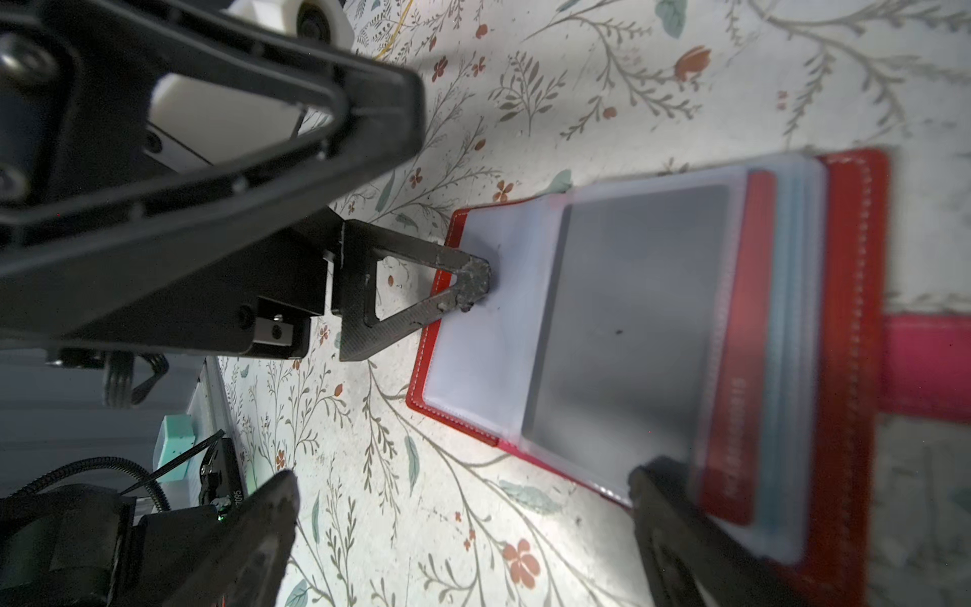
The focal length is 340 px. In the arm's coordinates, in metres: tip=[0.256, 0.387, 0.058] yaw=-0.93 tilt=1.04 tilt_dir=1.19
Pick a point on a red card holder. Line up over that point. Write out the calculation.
Red card holder: pixel (827, 576)
Going straight down, the gripper lands at: (553, 478)
Offset right in the picture ~ 0.070 m
Offset up in the picture ~ -0.013 m
Picture right, in the arm's axes = (cos(yaw), sin(yaw)) = (cos(-0.93), sin(-0.93)) = (0.598, -0.802)
Picture up, in the arm's axes = (-sin(yaw), cos(yaw)) = (0.802, 0.598)
Move = offset right * picture right + offset up * picture up = 0.070 * (0.598, -0.802) + (-0.013) * (0.802, 0.598) = (0.031, -0.064) m
Goal = tip + move = (0.256, 0.387) + (0.031, -0.064) = (0.287, 0.323) m
Distance to move = sqrt(0.031**2 + (-0.064)**2) = 0.071 m
Already lined up (within 0.02 m)? 0.071 >= 0.02, so no
